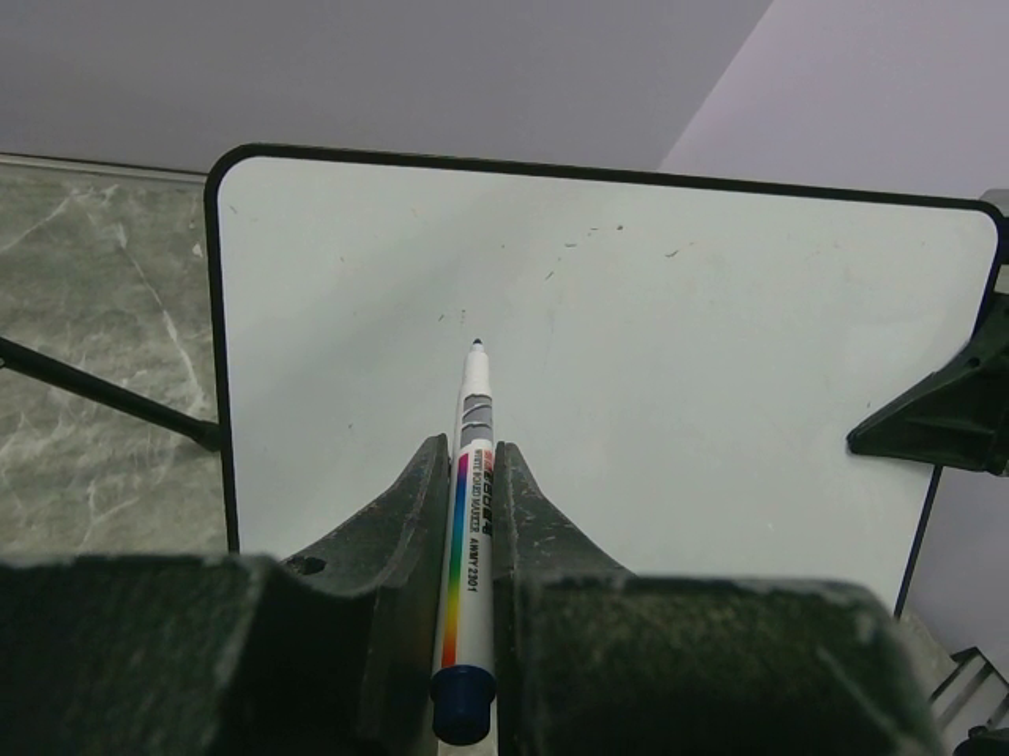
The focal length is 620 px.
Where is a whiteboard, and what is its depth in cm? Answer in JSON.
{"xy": [691, 337], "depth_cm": 32.6}
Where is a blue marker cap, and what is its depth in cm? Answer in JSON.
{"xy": [464, 689], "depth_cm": 8.6}
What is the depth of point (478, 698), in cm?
8.5
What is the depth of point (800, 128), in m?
0.755
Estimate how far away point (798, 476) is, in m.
0.363
